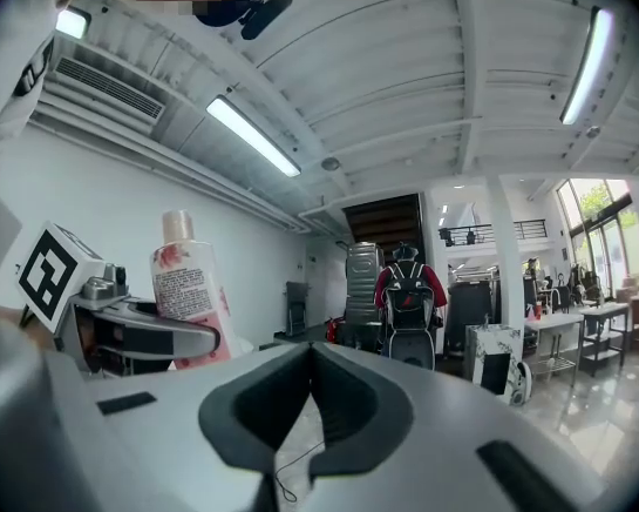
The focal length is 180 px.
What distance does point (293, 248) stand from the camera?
13.677 ft

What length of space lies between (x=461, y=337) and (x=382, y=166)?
266.5cm

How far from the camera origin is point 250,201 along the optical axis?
2604mm

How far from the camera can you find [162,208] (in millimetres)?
1749

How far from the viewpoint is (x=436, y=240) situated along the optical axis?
238.3 cm

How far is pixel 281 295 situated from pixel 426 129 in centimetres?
362.6

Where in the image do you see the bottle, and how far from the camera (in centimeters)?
(187, 285), 13.6 centimeters

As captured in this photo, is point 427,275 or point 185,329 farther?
point 427,275

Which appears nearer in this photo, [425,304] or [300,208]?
[425,304]

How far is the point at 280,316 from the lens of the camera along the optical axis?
140.74 inches

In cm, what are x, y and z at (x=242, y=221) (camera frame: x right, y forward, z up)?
(-135.4, 290.7, 61.2)

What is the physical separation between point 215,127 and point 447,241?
8.771 m

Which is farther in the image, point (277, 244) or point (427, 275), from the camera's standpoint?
point (277, 244)

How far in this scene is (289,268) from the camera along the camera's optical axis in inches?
155.92

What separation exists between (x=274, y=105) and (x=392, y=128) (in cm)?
129.3

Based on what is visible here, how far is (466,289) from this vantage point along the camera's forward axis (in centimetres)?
205.7

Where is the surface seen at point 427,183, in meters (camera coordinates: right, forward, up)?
(1.581, 2.280, 1.050)

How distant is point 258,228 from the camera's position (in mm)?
3236

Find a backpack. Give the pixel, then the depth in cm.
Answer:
(407, 298), 131.2 cm
